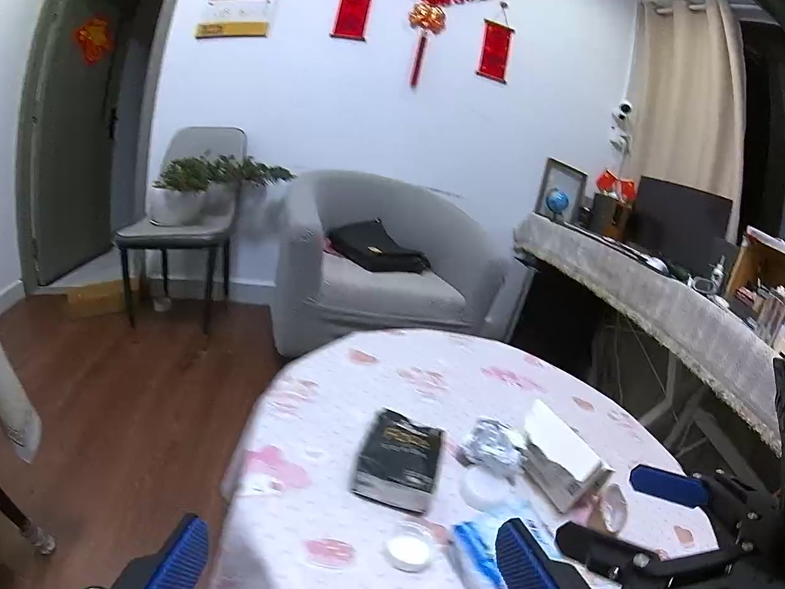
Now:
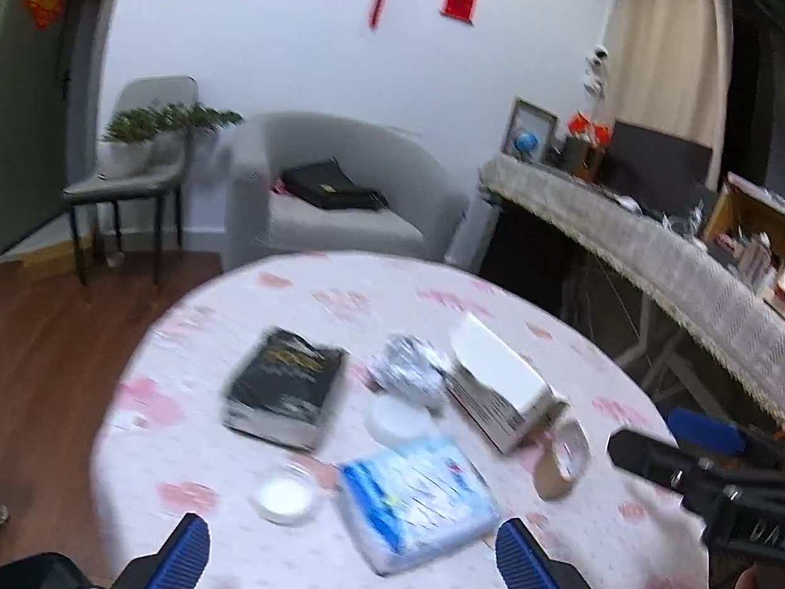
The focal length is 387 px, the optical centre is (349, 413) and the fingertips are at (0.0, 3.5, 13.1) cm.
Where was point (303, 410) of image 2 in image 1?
[422, 482]
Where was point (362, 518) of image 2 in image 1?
[471, 566]
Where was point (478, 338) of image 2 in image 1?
[545, 420]
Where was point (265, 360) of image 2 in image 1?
[384, 439]
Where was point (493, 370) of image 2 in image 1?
[556, 447]
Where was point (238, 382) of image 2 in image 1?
[363, 456]
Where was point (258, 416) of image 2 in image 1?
[384, 486]
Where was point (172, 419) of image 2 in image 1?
[303, 484]
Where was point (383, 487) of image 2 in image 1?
[485, 542]
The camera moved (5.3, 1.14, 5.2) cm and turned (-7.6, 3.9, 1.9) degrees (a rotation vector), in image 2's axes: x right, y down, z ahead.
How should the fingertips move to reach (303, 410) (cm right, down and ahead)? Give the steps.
Same point in image 1: (422, 482)
Lens distortion: small
Corrected for the turn = (422, 482) rotated by (7.6, -3.9, -1.9) degrees = (396, 428)
Shift in x = 396 - 303 = 93 px
Pixels from centre = 396 - 349 = 47 px
Depth = (focal length * move right - pixels from centre * move ahead) / shift = (387 * 5.3 - 47 * 5.2) / 93 = (2051.1 - 244.4) / 93 = 1806.7 / 93 = 19.4 cm
Right of the camera = (x - centre x) * depth / focal length = (303 - 349) * 19.4 / 387 = -2.3 cm
Down from the camera = (y - centre y) * depth / focal length = (410 - 413) * 19.4 / 387 = -0.2 cm
From the fingertips = (right, down, depth) - fingertips = (-2.3, -0.2, 19.4) - (0.0, 3.5, 13.1) = (-2.3, -3.7, 6.3) cm
Is that point where the fingertips would close? no
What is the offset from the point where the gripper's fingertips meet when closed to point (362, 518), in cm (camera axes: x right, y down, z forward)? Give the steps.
Same point in image 1: (471, 566)
Lens distortion: too large to triangulate
Depth ~ 16.5 cm
Right of the camera = (x - centre x) * depth / focal length = (362 - 349) * 16.5 / 387 = 0.6 cm
Down from the camera = (y - centre y) * depth / focal length = (518 - 413) * 16.5 / 387 = 4.5 cm
From the fingertips = (right, down, depth) - fingertips = (0.6, 4.5, 16.5) - (0.0, 3.5, 13.1) = (0.6, 1.0, 3.4) cm
Is that point where the fingertips would close? no
